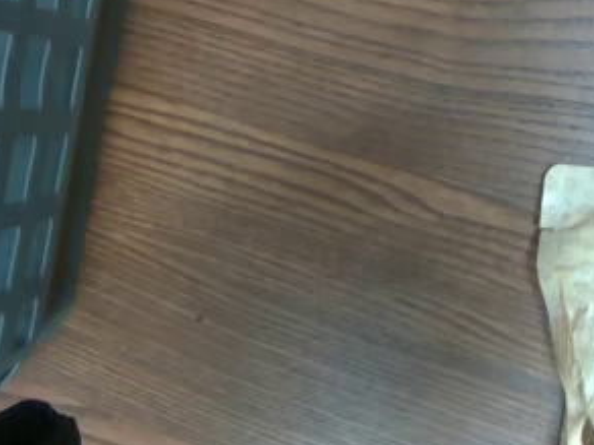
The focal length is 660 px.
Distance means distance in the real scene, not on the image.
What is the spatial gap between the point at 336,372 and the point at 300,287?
44mm

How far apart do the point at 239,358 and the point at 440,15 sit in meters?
0.18

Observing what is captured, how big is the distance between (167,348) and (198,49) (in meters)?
0.15

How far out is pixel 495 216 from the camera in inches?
10.95

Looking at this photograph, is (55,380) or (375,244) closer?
(375,244)

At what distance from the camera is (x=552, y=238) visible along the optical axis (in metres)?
0.26

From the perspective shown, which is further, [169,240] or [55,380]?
[55,380]

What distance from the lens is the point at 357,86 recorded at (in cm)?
29.0

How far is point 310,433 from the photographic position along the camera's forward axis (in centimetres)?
32.0

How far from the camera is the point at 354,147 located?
0.966ft

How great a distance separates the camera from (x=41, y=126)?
26.4 cm

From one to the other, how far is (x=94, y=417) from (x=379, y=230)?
0.18 metres

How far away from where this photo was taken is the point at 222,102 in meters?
0.31

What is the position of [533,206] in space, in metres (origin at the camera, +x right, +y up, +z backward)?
(0.101, 0.007, -0.272)

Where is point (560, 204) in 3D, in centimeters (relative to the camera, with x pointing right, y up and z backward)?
(10.9, 0.8, -26.2)

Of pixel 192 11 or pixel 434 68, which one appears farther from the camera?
pixel 192 11

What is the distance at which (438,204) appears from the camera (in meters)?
0.29

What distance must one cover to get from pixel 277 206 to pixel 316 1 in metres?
0.09

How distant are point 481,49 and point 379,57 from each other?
0.145 feet

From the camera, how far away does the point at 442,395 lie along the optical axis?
296 mm

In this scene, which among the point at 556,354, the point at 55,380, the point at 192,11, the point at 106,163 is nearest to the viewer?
the point at 556,354

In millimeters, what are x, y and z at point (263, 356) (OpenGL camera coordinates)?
(-15, -64, -322)

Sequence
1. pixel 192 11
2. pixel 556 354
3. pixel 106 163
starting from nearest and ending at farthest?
pixel 556 354 → pixel 192 11 → pixel 106 163
